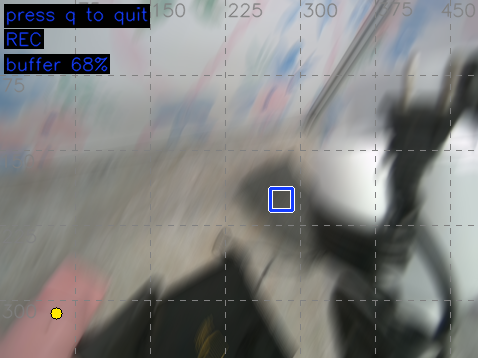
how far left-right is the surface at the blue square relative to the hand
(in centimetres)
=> Best guess: 6.9 centimeters to the right.
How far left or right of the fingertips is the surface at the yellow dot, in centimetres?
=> From here, 20.2 centimeters to the left.
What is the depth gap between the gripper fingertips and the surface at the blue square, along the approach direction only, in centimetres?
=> I'd say 30.8 centimeters.
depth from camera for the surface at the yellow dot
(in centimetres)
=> Roughly 22.9 centimeters from the viewpoint.
